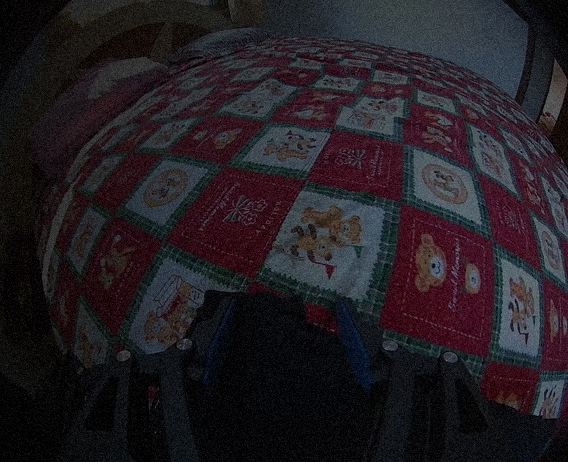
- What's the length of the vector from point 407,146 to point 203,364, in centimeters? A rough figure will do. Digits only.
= 25
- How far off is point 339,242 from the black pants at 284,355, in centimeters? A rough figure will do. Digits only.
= 8
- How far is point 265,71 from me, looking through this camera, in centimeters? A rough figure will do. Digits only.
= 37
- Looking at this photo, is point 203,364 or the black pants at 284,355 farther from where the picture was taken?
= black pants at 284,355
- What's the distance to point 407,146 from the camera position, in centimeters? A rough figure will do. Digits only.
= 19
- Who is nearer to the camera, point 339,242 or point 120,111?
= point 339,242
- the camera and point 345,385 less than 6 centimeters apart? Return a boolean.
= false
